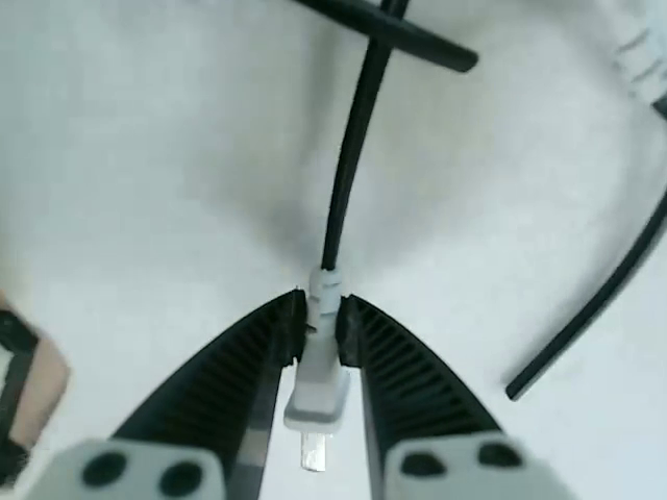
Q: Which is the more distant of the spot at (282,95) and the white two-prong plug @ (318,380)?
A: The white two-prong plug @ (318,380)
Q: Estimate the camera's range to the spot at (638,411).
A: 15.0 cm
Q: Taking 11 cm as the threshold, is the spot at (335,447) beyond it from the camera? Answer yes or no.
A: Yes
Q: Find the distance between the spot at (275,317) and the camera.
A: 12.2 cm
